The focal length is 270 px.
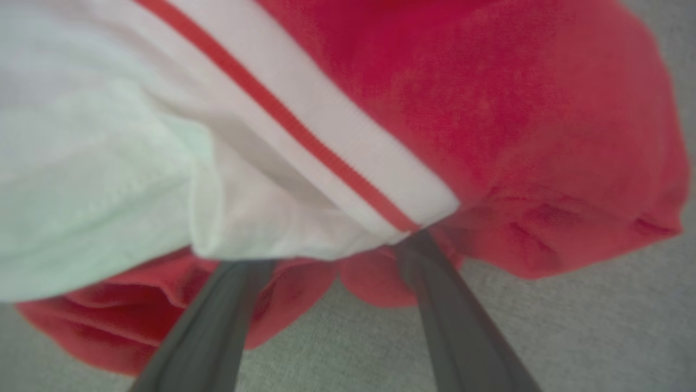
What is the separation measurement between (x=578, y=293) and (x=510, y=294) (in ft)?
0.09

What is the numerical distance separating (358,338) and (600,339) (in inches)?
4.01

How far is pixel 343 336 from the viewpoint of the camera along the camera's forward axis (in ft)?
0.36

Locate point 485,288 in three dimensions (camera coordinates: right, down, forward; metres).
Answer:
(0.056, 0.039, 0.103)

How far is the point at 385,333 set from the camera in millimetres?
108

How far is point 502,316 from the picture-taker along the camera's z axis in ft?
0.34

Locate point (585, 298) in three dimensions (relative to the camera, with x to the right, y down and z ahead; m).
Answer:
(0.097, 0.045, 0.103)

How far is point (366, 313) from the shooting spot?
0.11m

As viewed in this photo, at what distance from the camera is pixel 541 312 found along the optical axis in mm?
104

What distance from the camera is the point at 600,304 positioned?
0.337 ft

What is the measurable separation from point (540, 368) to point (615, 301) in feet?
0.14

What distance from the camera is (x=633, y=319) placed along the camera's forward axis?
0.10 metres

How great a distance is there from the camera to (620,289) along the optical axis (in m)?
0.10
